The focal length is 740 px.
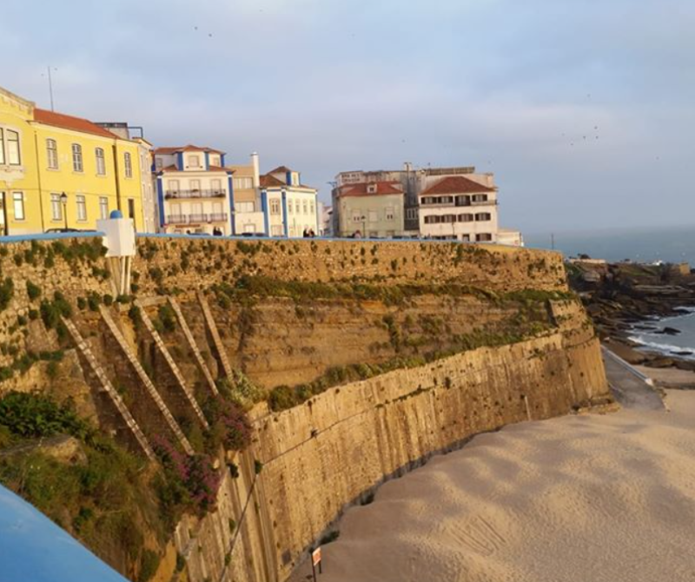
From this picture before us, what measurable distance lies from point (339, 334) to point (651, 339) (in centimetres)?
4265

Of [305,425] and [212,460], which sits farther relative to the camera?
[305,425]

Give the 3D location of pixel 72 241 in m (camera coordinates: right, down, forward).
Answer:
(-6.78, -1.23, 18.23)

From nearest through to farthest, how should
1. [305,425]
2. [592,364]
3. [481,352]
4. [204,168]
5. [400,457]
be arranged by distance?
[305,425] < [400,457] < [481,352] < [592,364] < [204,168]

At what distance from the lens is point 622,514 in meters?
23.1

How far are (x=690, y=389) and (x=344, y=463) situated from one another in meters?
27.3

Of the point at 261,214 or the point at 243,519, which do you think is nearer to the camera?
the point at 243,519

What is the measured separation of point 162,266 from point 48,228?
6.29 meters

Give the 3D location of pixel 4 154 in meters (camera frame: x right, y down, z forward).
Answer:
(-11.04, -4.41, 23.83)

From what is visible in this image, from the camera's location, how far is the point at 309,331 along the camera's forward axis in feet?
84.6

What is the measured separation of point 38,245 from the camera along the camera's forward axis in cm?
1706

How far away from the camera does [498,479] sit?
2586 centimetres

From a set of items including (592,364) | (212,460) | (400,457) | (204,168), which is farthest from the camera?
(204,168)

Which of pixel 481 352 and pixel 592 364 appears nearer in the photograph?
pixel 481 352

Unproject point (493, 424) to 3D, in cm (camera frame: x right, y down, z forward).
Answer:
(641, 584, 3238)

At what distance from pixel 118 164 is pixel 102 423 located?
16003 mm

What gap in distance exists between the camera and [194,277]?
23438mm

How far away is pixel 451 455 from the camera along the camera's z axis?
93.6 feet

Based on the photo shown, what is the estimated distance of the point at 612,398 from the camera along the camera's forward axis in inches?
1511

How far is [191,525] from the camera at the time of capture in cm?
1504

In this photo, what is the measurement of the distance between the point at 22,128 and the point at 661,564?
23.4 metres

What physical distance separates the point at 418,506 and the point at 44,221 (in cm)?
1586

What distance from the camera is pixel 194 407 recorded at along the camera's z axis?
1931 cm
